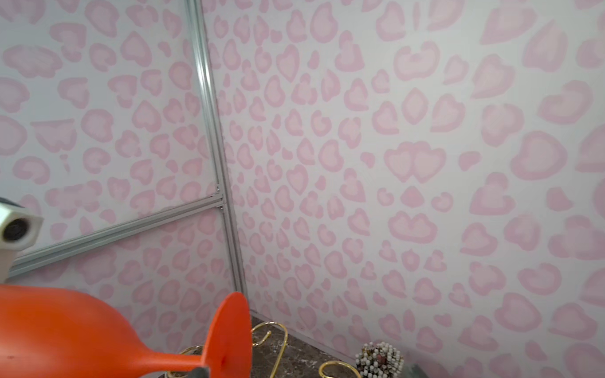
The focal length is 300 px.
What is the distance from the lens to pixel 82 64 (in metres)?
0.695

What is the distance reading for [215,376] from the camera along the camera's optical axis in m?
0.148

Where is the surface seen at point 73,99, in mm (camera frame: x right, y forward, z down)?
(-513, 684, -187)

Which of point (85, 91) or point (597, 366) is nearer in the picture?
point (597, 366)

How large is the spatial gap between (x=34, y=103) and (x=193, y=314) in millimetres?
656

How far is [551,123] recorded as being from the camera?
45.9cm

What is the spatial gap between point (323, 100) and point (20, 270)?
2.364ft

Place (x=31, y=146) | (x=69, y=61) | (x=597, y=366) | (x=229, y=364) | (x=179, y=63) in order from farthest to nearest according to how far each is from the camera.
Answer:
(x=179, y=63) → (x=69, y=61) → (x=31, y=146) → (x=597, y=366) → (x=229, y=364)

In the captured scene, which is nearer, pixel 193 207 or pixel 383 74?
pixel 383 74

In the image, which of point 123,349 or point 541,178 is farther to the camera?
point 541,178

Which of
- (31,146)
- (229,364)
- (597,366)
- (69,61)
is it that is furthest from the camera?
(69,61)

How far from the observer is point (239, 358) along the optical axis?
6.94 inches

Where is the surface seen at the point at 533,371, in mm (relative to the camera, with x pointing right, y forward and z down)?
(424, 525, 314)

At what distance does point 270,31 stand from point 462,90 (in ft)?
1.534

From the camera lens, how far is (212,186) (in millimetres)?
963

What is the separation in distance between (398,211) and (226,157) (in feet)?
1.866

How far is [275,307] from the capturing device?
0.962m

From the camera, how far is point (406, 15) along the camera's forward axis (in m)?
0.563

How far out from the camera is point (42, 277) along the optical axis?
0.644 metres

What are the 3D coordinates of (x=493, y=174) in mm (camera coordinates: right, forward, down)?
(330, 517, -22)

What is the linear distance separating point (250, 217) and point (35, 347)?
0.798 m

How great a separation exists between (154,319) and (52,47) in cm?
66.7

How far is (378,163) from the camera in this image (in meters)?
0.649
